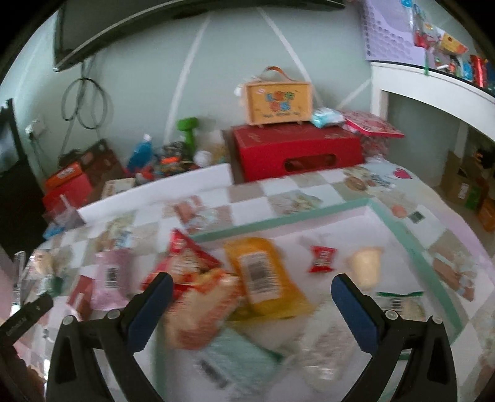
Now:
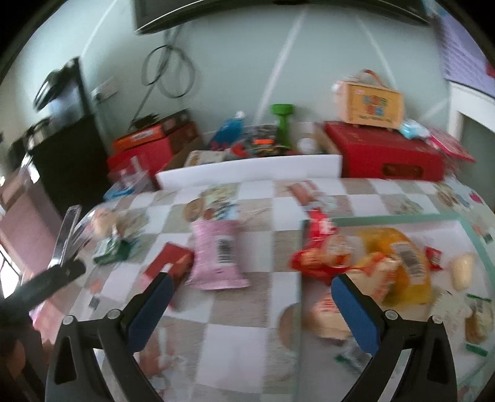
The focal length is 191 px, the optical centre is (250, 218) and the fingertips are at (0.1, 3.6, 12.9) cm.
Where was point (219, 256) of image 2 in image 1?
[107, 282]
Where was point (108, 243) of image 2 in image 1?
[46, 281]
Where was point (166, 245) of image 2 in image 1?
[80, 277]
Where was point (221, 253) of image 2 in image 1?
[108, 279]
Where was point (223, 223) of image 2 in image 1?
[113, 253]
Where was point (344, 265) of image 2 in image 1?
[194, 282]
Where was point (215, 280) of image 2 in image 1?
[107, 302]
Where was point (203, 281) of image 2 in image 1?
[100, 304]
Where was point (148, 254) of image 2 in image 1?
[71, 286]
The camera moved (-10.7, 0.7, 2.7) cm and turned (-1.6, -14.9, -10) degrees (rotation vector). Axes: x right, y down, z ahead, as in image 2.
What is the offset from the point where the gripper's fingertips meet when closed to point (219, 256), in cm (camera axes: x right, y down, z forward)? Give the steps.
Same point in image 1: (107, 282)
Lens distortion: too large to triangulate
Depth ~ 19.6 cm
Right of the camera ~ -3.3 cm
Down from the camera ~ 4.0 cm
From the fingertips = (right, down, depth) - fingertips = (-3.3, 4.0, 19.6) - (0.1, 3.6, 12.9) = (-3.4, 0.4, 6.7) cm
Is that point where the fingertips would close? no
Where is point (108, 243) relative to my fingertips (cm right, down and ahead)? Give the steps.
Same point in image 1: (46, 281)
Lens distortion: too large to triangulate
Depth ~ 25.2 cm
Right of the camera ~ -23.9 cm
Down from the camera ~ 4.3 cm
From the fingertips = (right, down, depth) - fingertips = (-23.9, 4.3, 25.2) - (0.1, 3.6, 12.9) = (-24.0, 0.7, 12.3) cm
Is that point where the fingertips would close? no
